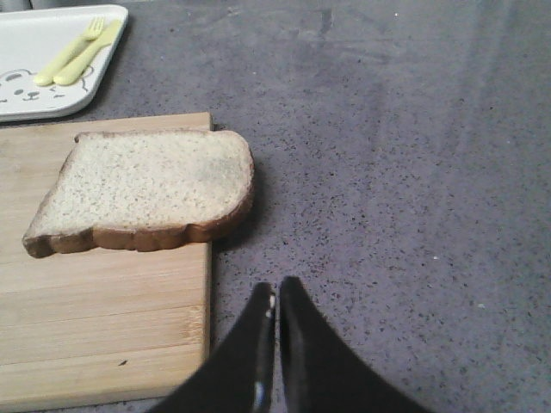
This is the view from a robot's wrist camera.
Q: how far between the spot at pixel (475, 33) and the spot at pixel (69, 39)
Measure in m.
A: Around 0.494m, point to point.
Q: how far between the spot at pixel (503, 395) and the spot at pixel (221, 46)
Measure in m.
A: Around 0.446m, point to point.
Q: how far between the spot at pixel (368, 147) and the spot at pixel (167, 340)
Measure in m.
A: Around 0.225m, point to point.
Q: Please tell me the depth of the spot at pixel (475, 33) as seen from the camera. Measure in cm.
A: Roughly 50.1cm from the viewpoint.
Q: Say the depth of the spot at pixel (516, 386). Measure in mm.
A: It's roughly 217mm from the lens.
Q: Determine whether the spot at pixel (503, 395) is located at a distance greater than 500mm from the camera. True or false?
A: false
